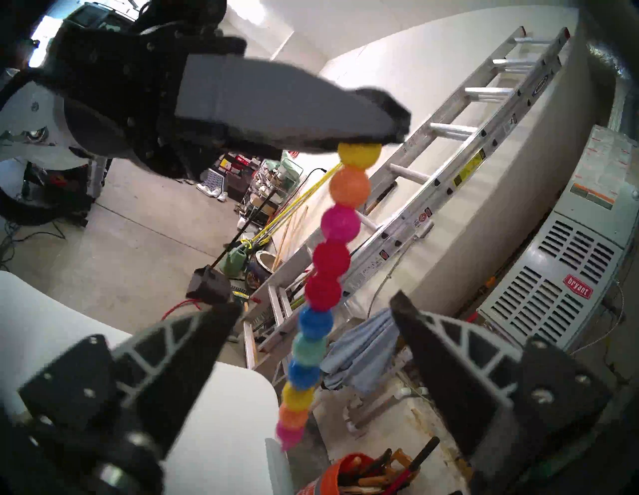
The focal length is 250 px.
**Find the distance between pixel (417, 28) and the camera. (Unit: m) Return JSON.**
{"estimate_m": 2.264}

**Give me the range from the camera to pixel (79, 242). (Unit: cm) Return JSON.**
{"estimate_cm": 132.1}

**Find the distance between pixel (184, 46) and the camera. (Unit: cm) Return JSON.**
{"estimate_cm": 8.4}

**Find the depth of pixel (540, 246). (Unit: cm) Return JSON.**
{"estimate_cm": 81.1}

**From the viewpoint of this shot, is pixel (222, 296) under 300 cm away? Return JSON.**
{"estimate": true}

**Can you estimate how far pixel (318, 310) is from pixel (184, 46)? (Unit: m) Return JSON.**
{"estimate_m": 0.133}

